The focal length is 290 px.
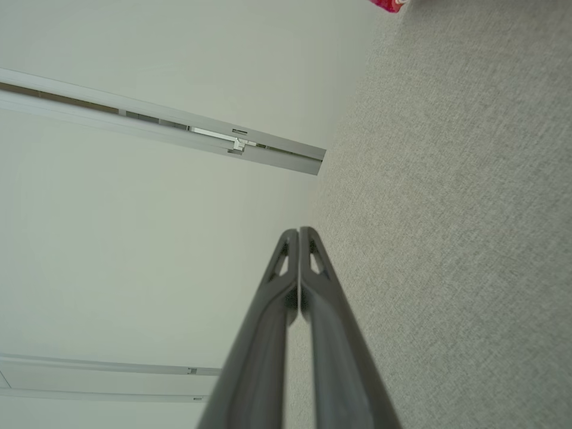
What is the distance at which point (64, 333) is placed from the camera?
3.302 feet

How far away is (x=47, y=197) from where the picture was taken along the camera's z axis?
2.432 feet

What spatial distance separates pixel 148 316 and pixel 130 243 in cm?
31.3

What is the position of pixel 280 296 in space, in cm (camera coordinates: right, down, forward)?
(-0.2, 2.1, 7.4)

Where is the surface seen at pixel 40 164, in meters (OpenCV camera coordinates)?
(-0.596, -0.122, 0.696)

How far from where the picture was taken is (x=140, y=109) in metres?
0.662

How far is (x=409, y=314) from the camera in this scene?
0.642 ft

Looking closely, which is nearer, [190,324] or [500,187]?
[500,187]

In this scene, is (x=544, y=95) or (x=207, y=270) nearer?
(x=544, y=95)

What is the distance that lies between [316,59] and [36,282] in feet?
3.356

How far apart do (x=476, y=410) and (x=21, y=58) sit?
2.908 ft

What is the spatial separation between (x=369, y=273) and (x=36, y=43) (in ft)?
2.538

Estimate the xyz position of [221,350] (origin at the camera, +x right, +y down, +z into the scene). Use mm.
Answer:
(-251, 532, 1144)

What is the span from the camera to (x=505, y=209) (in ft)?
0.478

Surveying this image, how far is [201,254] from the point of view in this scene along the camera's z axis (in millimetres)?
893

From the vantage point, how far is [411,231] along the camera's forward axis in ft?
0.677

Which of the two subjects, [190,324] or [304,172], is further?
[190,324]

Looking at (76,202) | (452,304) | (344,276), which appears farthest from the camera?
(76,202)

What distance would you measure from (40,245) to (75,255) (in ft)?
0.310

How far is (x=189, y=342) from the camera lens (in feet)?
3.637

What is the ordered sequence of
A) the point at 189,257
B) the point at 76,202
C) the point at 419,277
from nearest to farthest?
the point at 419,277 < the point at 76,202 < the point at 189,257

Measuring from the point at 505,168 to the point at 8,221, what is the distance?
3.459 feet

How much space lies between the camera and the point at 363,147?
0.300 m
